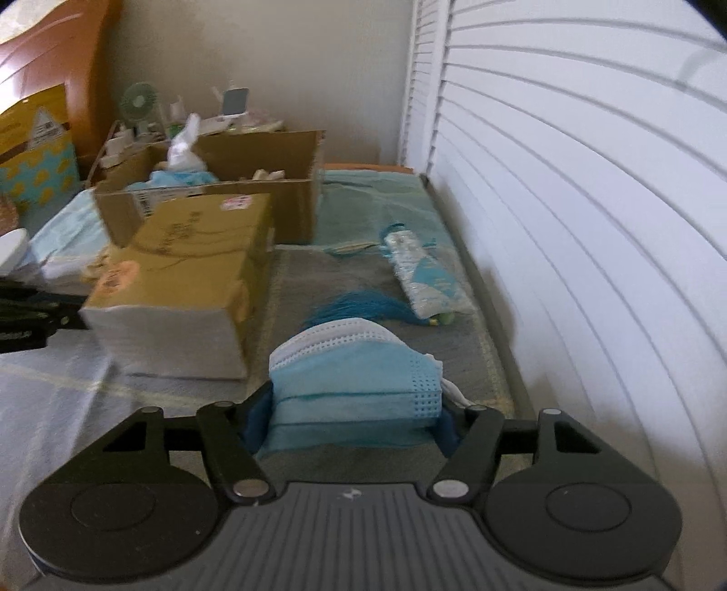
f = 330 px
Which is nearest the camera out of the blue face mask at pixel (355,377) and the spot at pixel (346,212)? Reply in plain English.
Depth-wise, of the blue face mask at pixel (355,377) and the spot at pixel (346,212), the nearer is the blue face mask at pixel (355,377).
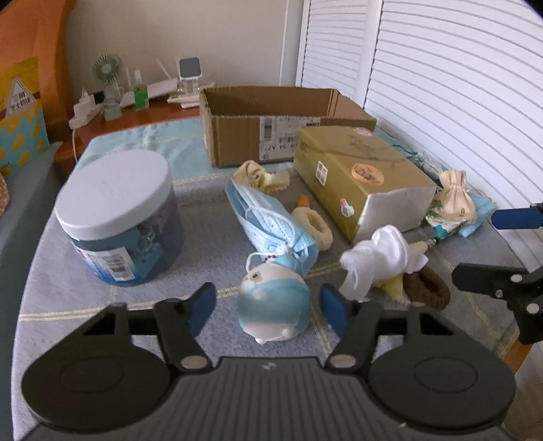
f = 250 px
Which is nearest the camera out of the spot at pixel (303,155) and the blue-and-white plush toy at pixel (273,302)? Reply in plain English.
Depth-wise, of the spot at pixel (303,155) and the blue-and-white plush toy at pixel (273,302), the nearer is the blue-and-white plush toy at pixel (273,302).
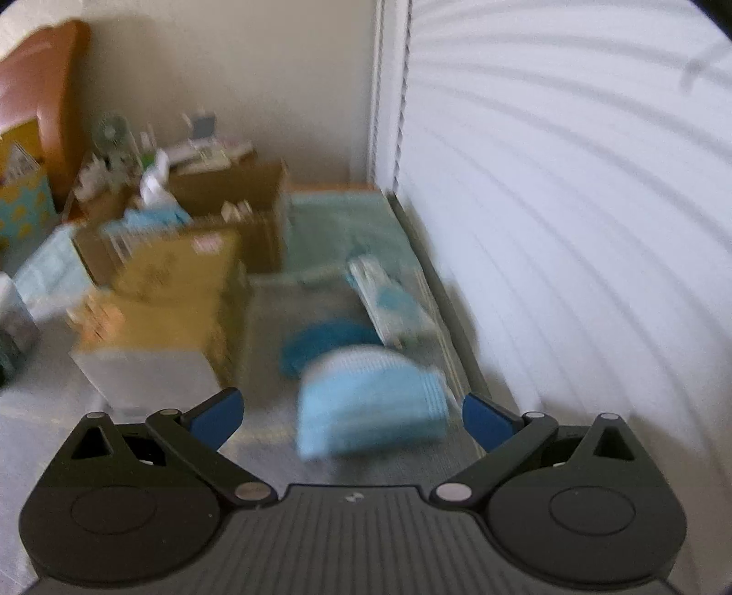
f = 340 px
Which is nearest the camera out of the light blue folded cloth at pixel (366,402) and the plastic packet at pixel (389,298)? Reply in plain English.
Depth-wise, of the light blue folded cloth at pixel (366,402) and the plastic packet at pixel (389,298), the nearer is the light blue folded cloth.
